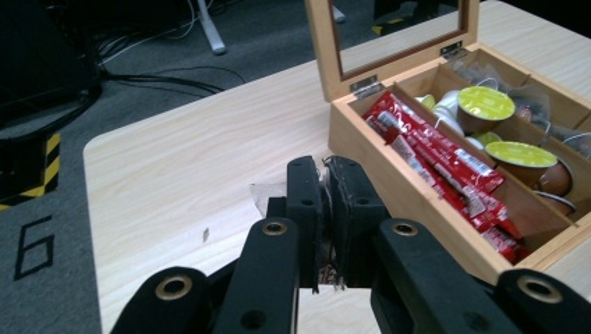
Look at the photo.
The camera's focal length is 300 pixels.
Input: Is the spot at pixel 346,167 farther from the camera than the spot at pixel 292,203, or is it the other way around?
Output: Of the two, the spot at pixel 346,167 and the spot at pixel 292,203, the farther is the spot at pixel 346,167.
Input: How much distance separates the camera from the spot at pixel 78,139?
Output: Relative to the camera, the spot at pixel 78,139 sits at a depth of 133.3 cm.
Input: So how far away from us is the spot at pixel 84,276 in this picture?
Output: The camera depth at the spot at pixel 84,276 is 94.4 cm.
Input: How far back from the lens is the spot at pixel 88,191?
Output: From where the picture was taken, the spot at pixel 88,191 is about 36.8 cm away.
